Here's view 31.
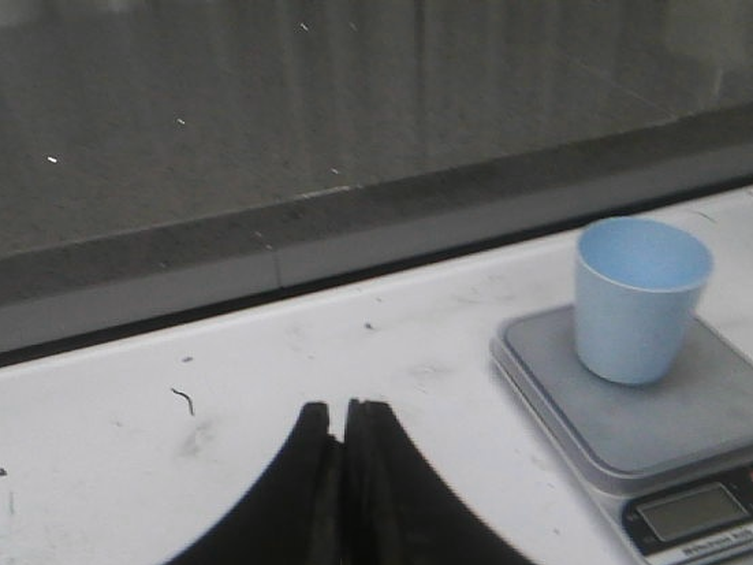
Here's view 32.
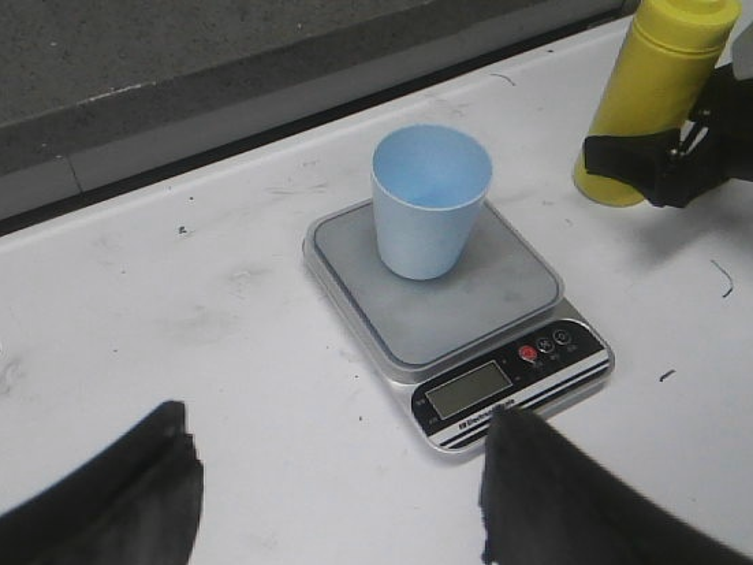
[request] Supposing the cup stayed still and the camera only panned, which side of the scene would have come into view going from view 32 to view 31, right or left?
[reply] left
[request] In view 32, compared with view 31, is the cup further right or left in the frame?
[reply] left
